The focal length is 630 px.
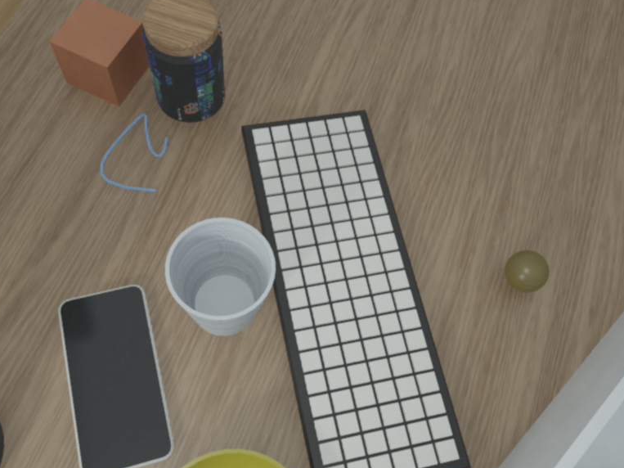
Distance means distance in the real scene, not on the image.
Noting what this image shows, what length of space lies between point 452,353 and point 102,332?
309mm

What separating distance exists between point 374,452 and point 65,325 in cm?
28.2

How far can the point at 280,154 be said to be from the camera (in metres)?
0.618

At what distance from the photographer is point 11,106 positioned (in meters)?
0.630

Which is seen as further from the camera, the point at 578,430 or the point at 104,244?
the point at 104,244

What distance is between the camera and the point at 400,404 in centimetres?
53.4

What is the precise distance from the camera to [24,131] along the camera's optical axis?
0.621m

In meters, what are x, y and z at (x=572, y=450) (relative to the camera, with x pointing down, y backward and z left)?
(0.147, -0.427, -0.177)

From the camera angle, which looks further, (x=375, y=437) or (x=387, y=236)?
(x=387, y=236)

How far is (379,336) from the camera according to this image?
556mm

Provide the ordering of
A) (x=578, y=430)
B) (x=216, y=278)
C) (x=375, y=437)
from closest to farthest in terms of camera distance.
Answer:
1. (x=578, y=430)
2. (x=375, y=437)
3. (x=216, y=278)

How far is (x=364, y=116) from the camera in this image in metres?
0.649

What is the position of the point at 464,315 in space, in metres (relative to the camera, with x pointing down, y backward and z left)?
(0.076, -0.587, -0.143)

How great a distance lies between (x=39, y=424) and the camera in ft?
1.687

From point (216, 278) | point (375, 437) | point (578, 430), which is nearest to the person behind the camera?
point (578, 430)

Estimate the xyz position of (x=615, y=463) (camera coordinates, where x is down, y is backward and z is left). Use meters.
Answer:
(0.198, -0.542, -0.262)

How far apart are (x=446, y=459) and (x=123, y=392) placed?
0.892 feet

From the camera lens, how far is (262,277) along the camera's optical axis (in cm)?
52.4

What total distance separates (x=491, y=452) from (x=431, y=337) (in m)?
0.109

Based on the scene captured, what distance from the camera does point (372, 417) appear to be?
0.525 meters

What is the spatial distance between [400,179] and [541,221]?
0.148 metres

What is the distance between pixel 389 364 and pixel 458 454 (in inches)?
3.61

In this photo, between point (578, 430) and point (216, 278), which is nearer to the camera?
point (578, 430)
